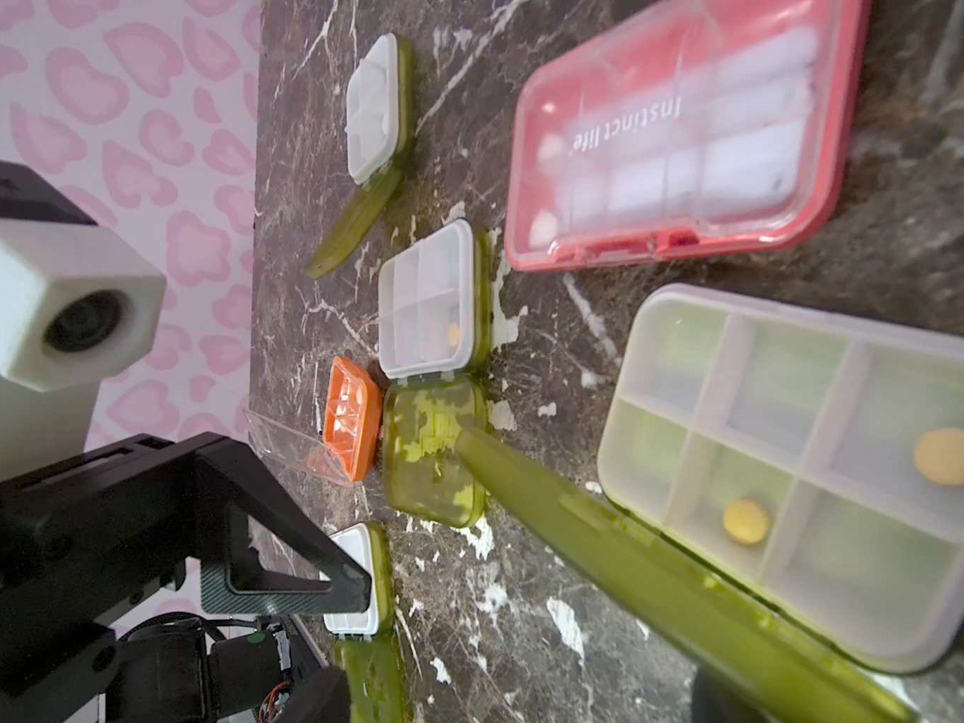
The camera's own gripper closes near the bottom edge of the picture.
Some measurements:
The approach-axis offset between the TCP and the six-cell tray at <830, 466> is 3.1 cm.
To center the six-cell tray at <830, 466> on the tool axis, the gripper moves 7.2 cm to the right and 3.1 cm up.
